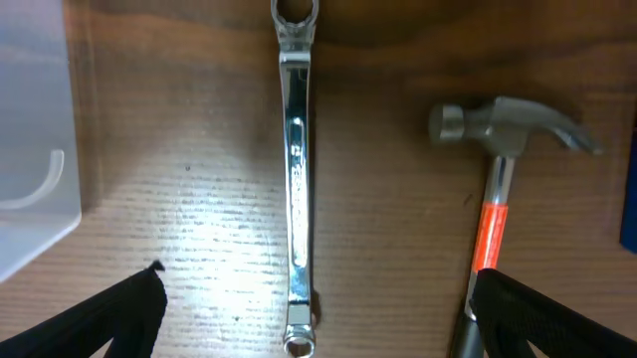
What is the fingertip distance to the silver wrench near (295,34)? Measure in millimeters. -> About 93 millimeters
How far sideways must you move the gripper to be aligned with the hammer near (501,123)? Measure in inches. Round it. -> 3 inches to the right
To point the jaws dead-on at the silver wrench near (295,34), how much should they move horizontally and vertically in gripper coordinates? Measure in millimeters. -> 8 millimeters to the left, 70 millimeters up
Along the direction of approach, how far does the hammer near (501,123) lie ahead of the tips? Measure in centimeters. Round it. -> About 5 centimeters
